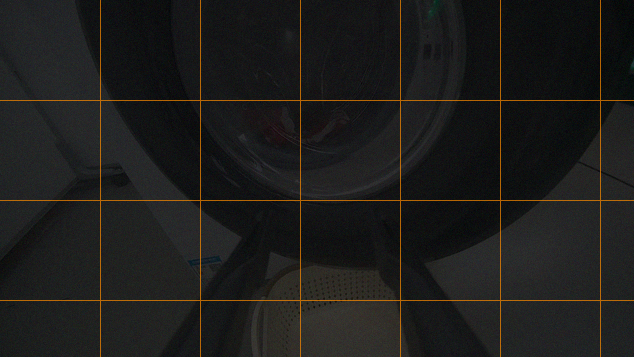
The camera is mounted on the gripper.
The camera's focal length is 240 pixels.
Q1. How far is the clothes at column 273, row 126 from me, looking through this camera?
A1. roughly 39.3 centimetres

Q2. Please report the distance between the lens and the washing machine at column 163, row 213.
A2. roughly 39.1 centimetres

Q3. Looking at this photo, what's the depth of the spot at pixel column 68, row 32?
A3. roughly 23.8 centimetres

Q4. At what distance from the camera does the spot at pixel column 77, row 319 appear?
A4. roughly 52.4 centimetres

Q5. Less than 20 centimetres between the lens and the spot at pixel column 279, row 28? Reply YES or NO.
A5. NO

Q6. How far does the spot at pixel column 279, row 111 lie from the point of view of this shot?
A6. roughly 39.2 centimetres

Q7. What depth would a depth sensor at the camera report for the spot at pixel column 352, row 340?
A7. roughly 43.4 centimetres

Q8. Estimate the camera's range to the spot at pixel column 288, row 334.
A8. roughly 43.7 centimetres

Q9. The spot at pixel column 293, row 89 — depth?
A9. roughly 38.3 centimetres

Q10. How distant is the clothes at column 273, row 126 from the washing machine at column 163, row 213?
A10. roughly 22.7 centimetres

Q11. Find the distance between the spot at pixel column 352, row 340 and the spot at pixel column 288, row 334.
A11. roughly 11.6 centimetres

